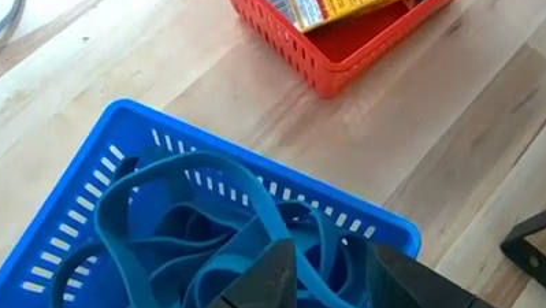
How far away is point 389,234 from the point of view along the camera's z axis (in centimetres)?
19.0

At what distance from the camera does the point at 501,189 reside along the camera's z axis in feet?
0.824

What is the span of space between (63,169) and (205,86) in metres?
0.094

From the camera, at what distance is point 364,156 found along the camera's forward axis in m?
0.259

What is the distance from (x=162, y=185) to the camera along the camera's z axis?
0.229 metres

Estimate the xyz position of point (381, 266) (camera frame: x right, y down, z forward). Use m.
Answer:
(0.022, 0.023, 0.088)

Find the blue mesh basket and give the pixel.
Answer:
[54,279]

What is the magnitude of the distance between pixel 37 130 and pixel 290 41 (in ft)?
0.508

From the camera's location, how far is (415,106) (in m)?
0.272

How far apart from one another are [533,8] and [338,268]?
0.236m

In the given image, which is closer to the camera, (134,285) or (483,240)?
(134,285)

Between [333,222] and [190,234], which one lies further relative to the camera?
[190,234]

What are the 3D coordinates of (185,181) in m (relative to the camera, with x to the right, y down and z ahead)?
(-0.044, 0.014, 0.223)

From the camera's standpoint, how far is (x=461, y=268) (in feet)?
0.765

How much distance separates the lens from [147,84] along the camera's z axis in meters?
0.276

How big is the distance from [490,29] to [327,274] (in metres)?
0.213

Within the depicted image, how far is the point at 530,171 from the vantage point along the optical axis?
0.256 metres
